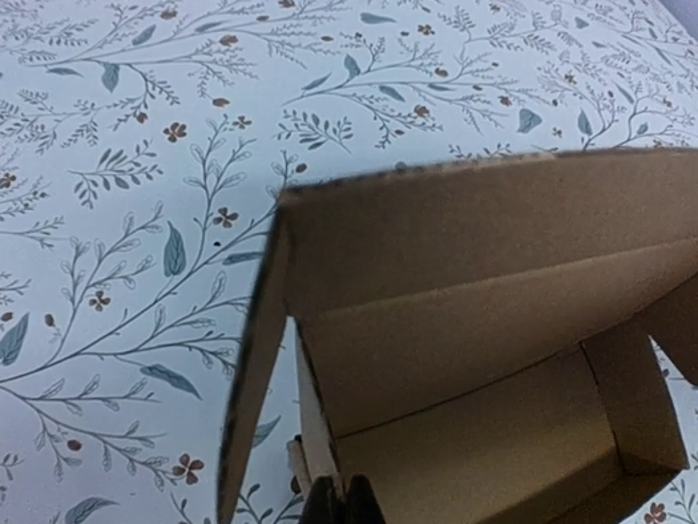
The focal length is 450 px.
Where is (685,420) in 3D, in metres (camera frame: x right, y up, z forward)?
(0.226, -0.106, 0.234)

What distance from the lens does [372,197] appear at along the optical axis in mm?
63

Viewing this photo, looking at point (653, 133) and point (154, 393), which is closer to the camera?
point (154, 393)

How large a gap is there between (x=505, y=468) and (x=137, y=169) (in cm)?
27.8

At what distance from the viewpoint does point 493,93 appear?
1.107 feet

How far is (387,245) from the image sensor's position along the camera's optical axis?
7.3 cm

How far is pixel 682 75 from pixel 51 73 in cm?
67.8

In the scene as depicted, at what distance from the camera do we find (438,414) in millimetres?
213

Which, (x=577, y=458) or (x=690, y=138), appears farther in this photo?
(x=690, y=138)

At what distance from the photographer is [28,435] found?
185 mm

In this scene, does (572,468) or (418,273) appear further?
(572,468)

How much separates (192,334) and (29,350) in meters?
0.098

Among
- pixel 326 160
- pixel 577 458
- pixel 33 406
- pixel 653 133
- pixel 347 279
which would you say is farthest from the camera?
pixel 653 133

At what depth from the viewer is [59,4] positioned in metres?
0.341

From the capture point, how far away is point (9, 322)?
0.210 metres

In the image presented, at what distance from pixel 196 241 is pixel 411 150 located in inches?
5.97

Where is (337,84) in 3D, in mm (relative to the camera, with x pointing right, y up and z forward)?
(-8, 131, 317)

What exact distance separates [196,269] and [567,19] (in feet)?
1.545

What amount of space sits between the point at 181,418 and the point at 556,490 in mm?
200

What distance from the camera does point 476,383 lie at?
0.664ft

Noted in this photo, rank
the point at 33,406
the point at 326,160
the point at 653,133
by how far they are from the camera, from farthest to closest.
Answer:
1. the point at 653,133
2. the point at 326,160
3. the point at 33,406

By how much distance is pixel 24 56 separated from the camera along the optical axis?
30.4cm

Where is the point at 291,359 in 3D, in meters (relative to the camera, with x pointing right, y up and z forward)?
(-0.029, -0.050, 0.226)
